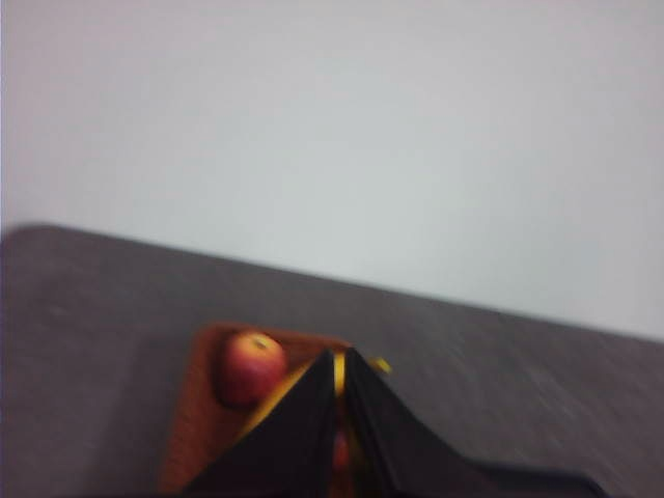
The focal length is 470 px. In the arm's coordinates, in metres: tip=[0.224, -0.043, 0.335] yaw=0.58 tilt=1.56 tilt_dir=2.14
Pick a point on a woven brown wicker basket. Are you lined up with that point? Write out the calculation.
Woven brown wicker basket: at (191, 414)
Spot straight below the gripper: below the image
Error right in the image ≈ -0.067 m
Error up in the image ≈ 0.237 m
Image right, in the arm's axes = (cos(yaw), sin(yaw)) = (cos(0.58), sin(0.58)) = (0.836, 0.548)
Image up, in the arm's axes = (-sin(yaw), cos(yaw)) = (-0.548, 0.836)
Move = error right × image right + error up × image up = -0.067 × (0.836, 0.548) + 0.237 × (-0.548, 0.836) = (-0.186, 0.161) m
Target = tip + move = (0.224, -0.043) + (-0.186, 0.161) = (0.038, 0.118) m
Length of the move = √((-0.186)² + 0.161²) = 0.246 m
Lined up (within 0.02 m)? 0.246 ≥ 0.02, so no
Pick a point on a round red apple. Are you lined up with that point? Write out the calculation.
Round red apple: at (249, 366)
Spot straight below the gripper: below the image
Error right in the image ≈ -0.030 m
Error up in the image ≈ 0.296 m
Image right, in the arm's axes = (cos(yaw), sin(yaw)) = (cos(0.58), sin(0.58)) = (0.836, 0.548)
Image up, in the arm's axes = (-sin(yaw), cos(yaw)) = (-0.548, 0.836)
Move = error right × image right + error up × image up = -0.030 × (0.836, 0.548) + 0.296 × (-0.548, 0.836) = (-0.187, 0.231) m
Target = tip + move = (0.224, -0.043) + (-0.187, 0.231) = (0.037, 0.188) m
Length of the move = √((-0.187)² + 0.231²) = 0.297 m
Lined up (within 0.02 m)? 0.297 ≥ 0.02, so no
